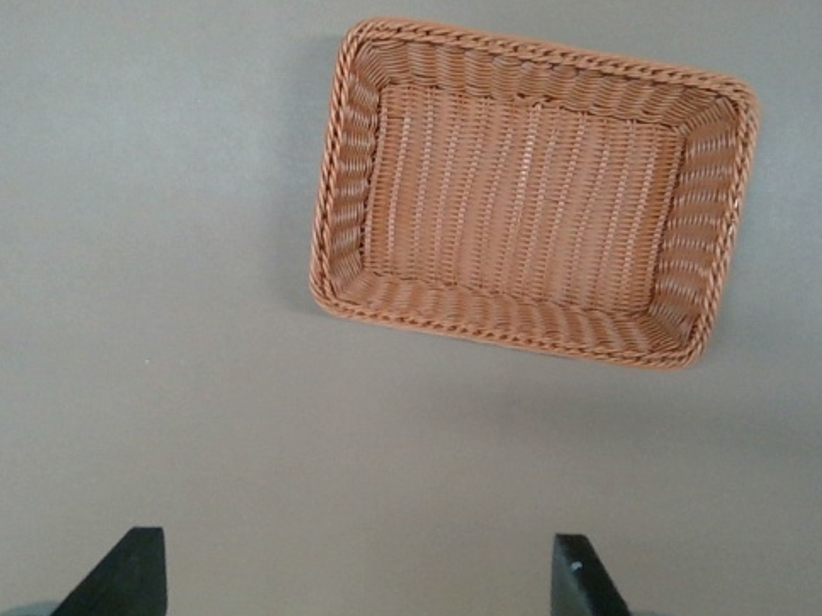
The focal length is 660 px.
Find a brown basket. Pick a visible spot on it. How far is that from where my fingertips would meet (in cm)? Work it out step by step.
Where the fingertips would meet: at (359, 569), depth ≈ 16.4 cm
Brown basket: at (525, 194), depth ≈ 59.6 cm
Ahead = object depth − fingertip depth = 59.6 − 16.4 = 43.2 cm
Right of the fingertips ≈ 12.3 cm
Down from the fingertips ≈ -17.7 cm
Total distance = √(ahead² + right² + down²) = √(43.2² + 12.3² + (-17.7)²) = 48.3 cm
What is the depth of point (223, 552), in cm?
66.4
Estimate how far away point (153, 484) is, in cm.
65.3
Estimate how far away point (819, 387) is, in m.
0.62
